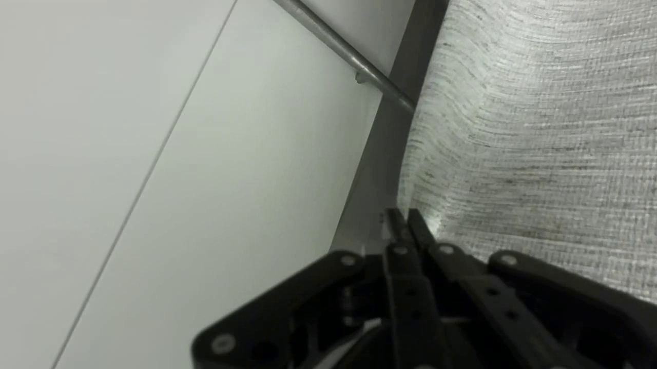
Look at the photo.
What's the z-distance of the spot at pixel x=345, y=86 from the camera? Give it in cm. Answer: roughly 120.0 centimeters
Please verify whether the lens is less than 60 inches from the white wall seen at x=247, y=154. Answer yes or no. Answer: yes
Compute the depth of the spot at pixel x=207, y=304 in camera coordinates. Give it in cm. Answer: roughly 89.5 centimeters
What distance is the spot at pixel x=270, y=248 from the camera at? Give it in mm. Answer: roughly 1011 millimeters
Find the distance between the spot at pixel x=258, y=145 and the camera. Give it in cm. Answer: roughly 99.5 centimeters
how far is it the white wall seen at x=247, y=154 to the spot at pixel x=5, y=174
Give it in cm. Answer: roughly 47.6 centimeters
